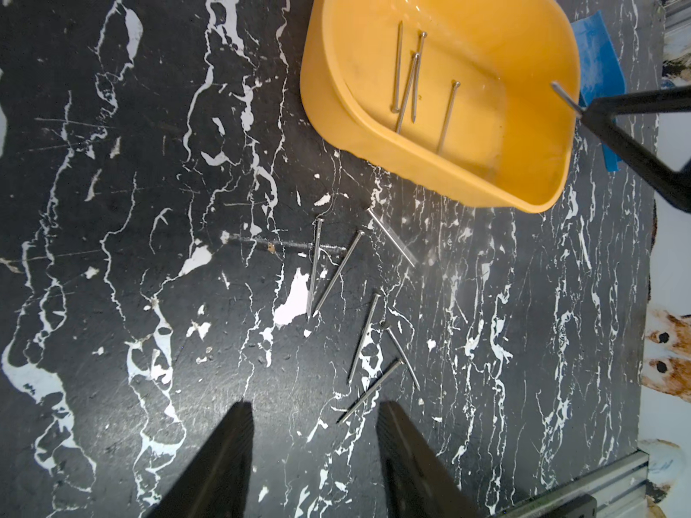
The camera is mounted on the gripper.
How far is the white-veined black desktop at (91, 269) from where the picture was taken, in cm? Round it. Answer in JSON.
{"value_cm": 15}
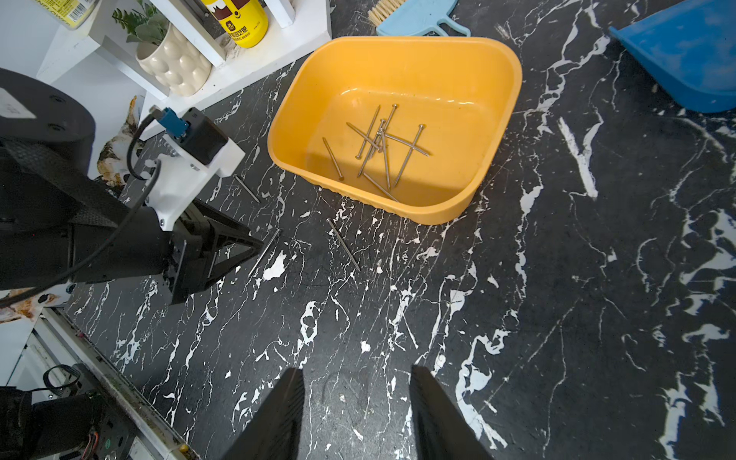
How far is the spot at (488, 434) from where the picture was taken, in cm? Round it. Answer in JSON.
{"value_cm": 21}
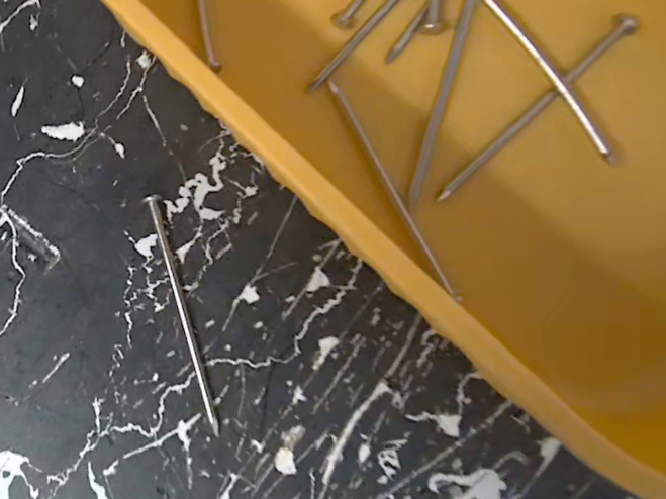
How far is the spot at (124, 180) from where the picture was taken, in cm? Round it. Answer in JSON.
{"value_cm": 23}
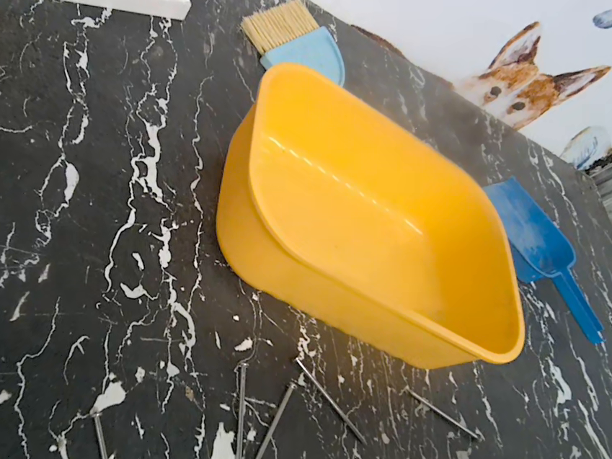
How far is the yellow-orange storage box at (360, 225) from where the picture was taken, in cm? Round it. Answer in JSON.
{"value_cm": 44}
